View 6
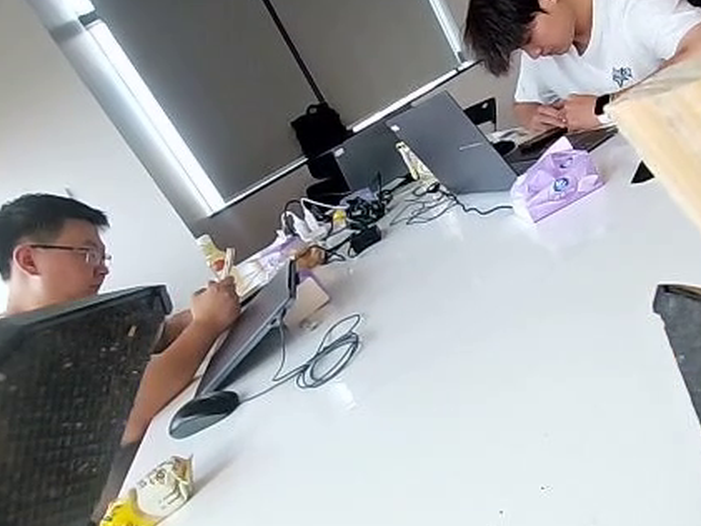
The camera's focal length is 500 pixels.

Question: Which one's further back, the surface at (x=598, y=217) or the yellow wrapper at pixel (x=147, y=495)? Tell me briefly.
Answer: I'd go with the surface at (x=598, y=217).

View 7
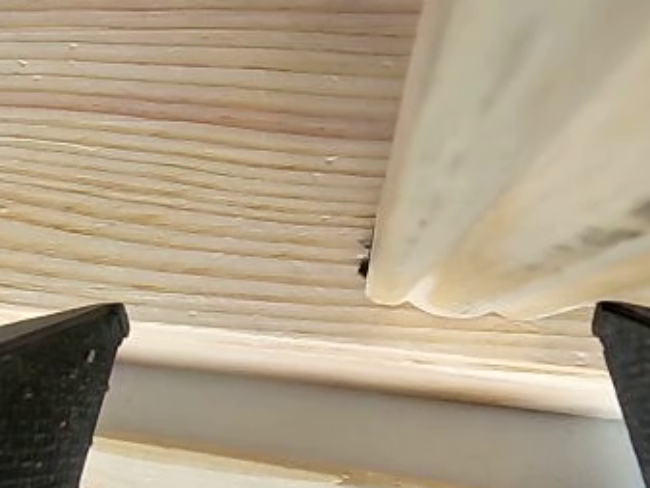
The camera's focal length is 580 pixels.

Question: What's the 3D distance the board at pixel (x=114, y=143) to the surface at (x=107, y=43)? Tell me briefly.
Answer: My estimate is 3.3 cm.

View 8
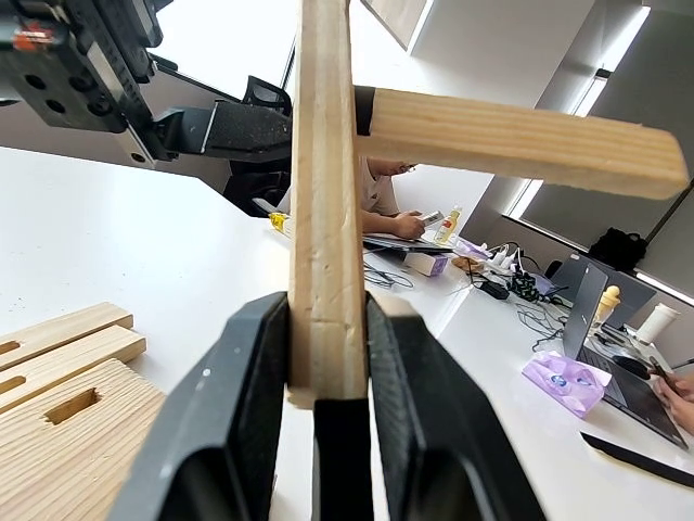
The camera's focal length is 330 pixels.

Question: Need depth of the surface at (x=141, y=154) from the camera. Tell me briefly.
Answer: Estimated at 15.2 cm.

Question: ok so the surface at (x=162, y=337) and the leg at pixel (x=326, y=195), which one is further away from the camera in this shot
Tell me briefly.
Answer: That would be the surface at (x=162, y=337).

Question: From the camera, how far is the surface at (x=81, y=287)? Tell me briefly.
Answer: Depth: 37.9 cm.

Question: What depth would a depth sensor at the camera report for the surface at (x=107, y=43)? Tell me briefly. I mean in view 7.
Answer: Estimated at 16.4 cm.

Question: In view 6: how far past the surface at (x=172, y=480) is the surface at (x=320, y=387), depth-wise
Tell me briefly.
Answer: 8.6 cm farther.

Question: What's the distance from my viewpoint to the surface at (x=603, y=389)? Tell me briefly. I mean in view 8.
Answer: Roughly 57.6 cm from the viewpoint.

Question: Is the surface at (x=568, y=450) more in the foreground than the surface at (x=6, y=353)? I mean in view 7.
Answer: Nope.

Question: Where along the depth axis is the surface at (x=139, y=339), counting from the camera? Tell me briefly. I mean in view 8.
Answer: About 32.3 cm.

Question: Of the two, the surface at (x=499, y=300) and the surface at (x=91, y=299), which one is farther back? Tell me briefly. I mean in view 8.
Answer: The surface at (x=499, y=300) is farther.

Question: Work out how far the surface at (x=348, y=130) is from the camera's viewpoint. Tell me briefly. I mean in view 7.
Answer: Somewhere near 14.1 cm.

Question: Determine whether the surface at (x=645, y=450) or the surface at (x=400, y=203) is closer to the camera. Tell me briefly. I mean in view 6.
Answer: The surface at (x=645, y=450) is the nearer one.

